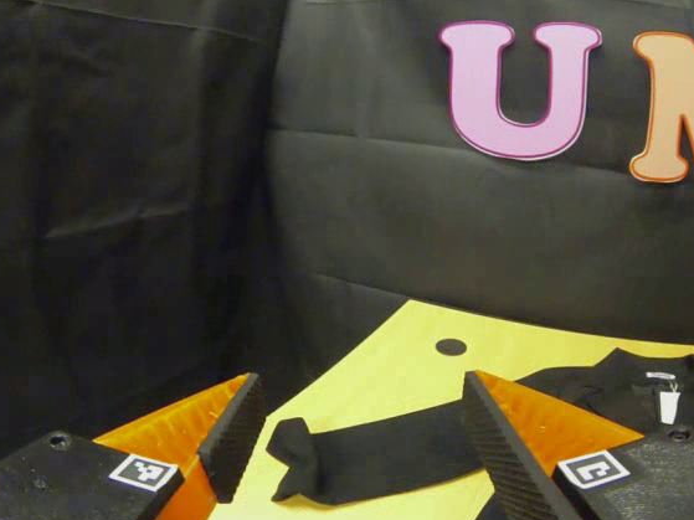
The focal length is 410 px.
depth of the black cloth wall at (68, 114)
42.6 centimeters
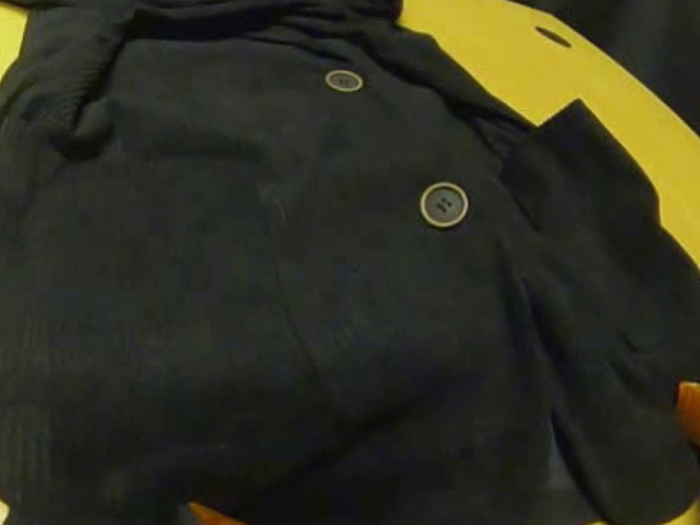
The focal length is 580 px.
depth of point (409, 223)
22.6 centimeters
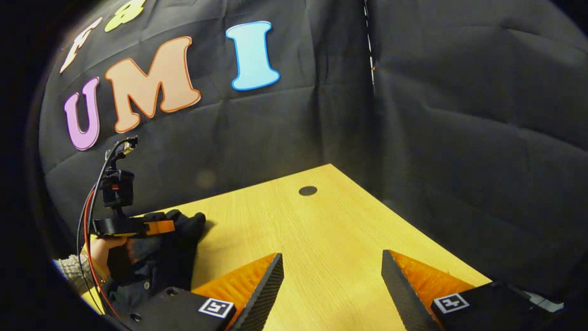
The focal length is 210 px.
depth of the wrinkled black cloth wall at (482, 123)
42.8 centimeters
